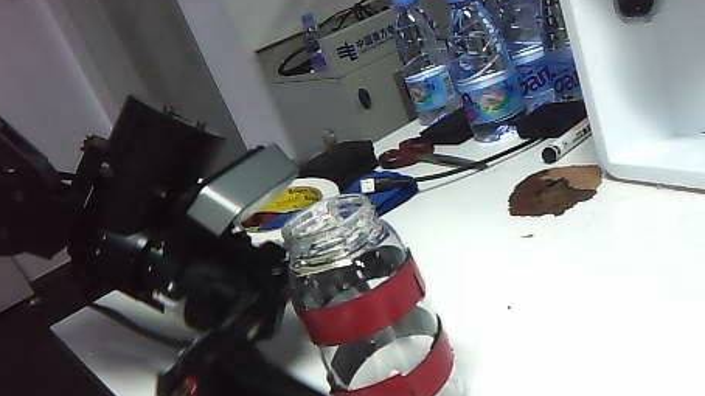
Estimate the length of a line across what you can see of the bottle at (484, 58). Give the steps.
True size ≈ 6.1 cm
Opposite edges: (452, 71), (506, 51)
Size in the image = √((506 - 452)² + (71 - 51)²) = 58 px
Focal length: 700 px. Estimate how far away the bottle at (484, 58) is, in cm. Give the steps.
Depth = focal length × true size / size in the image = 700 × 6.1 / 58 = 73.6 cm
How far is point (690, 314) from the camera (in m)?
0.385
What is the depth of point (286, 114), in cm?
223.6
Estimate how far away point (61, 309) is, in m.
3.271
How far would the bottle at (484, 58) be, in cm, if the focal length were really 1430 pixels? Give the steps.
Depth = focal length × true size / size in the image = 1430 × 6.1 / 58 = 150.4 cm
